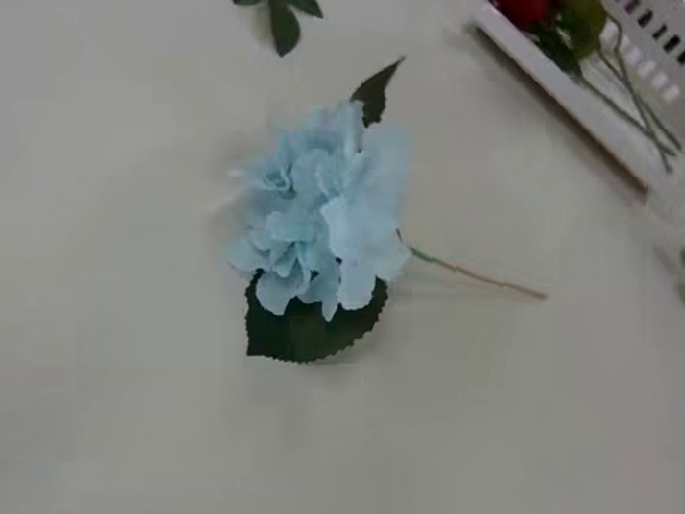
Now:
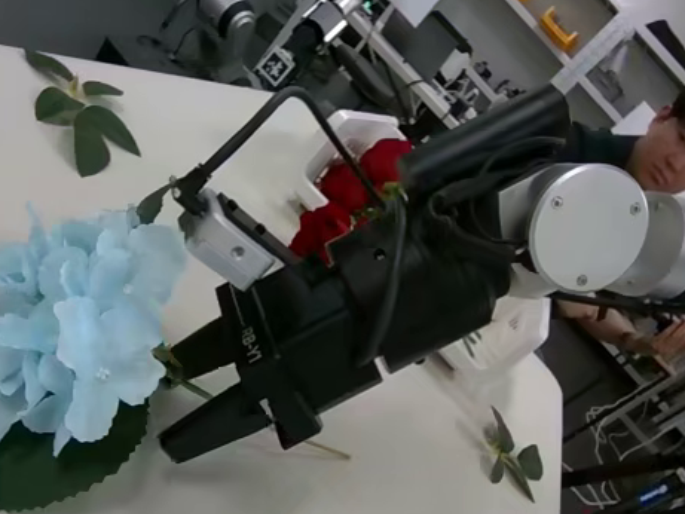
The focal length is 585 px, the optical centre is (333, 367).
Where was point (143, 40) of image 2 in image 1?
out of view
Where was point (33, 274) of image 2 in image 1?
[287, 174]
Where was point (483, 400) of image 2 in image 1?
[680, 222]
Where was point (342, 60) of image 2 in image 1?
out of view
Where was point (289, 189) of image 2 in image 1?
[464, 13]
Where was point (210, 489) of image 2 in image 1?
[432, 334]
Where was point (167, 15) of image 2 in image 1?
out of view
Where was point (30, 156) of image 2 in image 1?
[239, 47]
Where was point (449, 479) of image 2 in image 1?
[642, 307]
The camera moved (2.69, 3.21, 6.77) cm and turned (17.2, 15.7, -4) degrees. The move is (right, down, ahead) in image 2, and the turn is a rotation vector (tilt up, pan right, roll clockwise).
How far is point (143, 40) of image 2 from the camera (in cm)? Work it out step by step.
Match in image 1: out of view, so can't triangulate
Depth by eye ≈ 261.5 cm
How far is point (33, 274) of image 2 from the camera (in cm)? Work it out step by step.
Match in image 1: (287, 174)
Lens distortion: small
Without the rotation = (287, 174) rotated by (-17.2, -15.7, 4) degrees = (132, 343)
Disparity in x = 132 - 33 = 99 px
Pixels from centre = 132 - 333 = -201 px
Depth = (focal length · move right - pixels from centre · move ahead) / disparity = (585 · 2.69 - (-201) · 6.77) / 99 = (1573.65 - (-1360.77)) / 99 = 2934.42 / 99 = 29.6 cm
